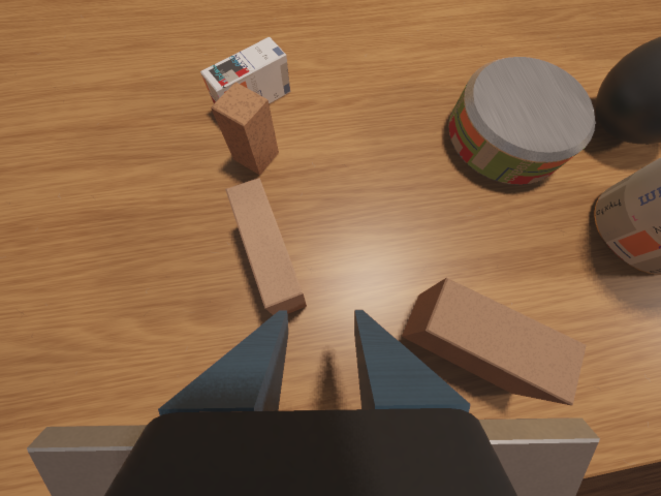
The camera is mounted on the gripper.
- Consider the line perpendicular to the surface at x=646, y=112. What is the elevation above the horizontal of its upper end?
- 11°
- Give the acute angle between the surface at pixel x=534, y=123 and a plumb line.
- 90°
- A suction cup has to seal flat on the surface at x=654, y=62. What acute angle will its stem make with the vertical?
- 50°
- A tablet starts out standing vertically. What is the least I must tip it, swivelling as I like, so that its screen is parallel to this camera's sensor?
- 71°
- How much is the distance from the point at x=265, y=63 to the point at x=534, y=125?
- 6.9 in
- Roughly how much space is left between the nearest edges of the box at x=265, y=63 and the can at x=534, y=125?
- 4.8 in
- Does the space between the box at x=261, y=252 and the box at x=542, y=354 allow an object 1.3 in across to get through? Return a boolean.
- true
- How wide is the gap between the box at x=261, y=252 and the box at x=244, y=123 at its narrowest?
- 1.1 in
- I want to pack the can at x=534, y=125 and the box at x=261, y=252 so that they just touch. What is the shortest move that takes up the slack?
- 5.4 in
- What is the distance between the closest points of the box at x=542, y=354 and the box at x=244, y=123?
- 5.2 in
